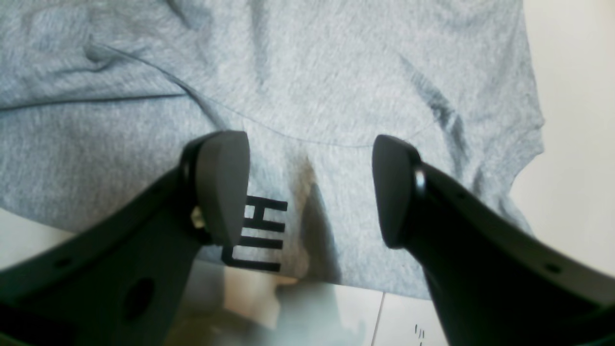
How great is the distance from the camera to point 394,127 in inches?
7.63

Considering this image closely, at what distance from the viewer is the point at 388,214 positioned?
95mm

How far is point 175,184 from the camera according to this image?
3.17 inches

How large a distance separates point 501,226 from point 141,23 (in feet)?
0.646

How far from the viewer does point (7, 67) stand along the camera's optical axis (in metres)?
0.139

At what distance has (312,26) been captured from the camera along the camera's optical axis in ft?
0.607

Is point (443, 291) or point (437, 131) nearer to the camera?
point (443, 291)

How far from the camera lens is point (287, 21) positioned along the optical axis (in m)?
0.180

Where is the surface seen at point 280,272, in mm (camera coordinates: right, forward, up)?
(-17, 165, -62)

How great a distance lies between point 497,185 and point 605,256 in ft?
0.484

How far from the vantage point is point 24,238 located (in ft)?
0.441

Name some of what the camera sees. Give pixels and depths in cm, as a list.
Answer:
- T-shirt (337, 71): 18.7 cm

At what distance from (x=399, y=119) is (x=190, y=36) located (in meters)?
0.150

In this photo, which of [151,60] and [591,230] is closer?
[151,60]

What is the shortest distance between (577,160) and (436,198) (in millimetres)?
266

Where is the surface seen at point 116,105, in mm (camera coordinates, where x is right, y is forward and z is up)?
(-111, 151, 40)

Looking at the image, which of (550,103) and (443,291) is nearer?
(443,291)

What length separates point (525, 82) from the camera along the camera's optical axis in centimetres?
22.8
